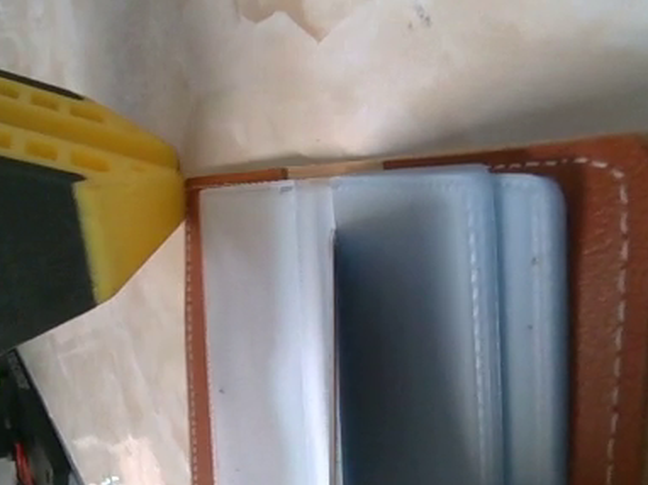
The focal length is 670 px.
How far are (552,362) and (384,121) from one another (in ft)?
0.21

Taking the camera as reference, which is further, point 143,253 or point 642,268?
point 143,253

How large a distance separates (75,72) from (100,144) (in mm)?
101

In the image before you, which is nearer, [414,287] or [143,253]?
[414,287]

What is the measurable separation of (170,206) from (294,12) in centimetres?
6.5

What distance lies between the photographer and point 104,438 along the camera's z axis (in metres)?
0.31

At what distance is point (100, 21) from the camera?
247 mm

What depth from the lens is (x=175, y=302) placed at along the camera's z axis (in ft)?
0.73

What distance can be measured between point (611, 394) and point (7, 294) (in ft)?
0.47

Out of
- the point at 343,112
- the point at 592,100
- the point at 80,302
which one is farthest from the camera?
the point at 80,302

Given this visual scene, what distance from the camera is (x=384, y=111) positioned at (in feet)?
0.42

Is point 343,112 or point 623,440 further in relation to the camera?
point 343,112

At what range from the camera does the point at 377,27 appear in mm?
128

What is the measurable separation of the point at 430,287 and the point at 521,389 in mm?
19

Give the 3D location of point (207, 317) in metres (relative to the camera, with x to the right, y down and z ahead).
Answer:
(-0.030, 0.020, 0.171)

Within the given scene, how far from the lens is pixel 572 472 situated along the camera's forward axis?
0.255 ft

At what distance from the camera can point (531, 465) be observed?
0.262 ft

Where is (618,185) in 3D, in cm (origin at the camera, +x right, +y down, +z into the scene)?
(3.2, -0.6, 7.3)

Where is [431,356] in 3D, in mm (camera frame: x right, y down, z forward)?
(15, 16, 91)

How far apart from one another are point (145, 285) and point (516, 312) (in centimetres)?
18.5

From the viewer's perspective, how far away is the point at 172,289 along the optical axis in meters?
0.22

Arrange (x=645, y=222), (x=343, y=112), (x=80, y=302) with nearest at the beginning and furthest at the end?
(x=645, y=222), (x=343, y=112), (x=80, y=302)

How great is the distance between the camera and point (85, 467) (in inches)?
13.72
